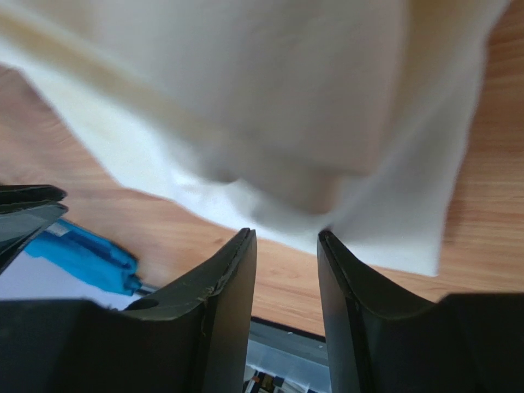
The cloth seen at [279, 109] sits 52 millimeters from the gripper's fingertips.
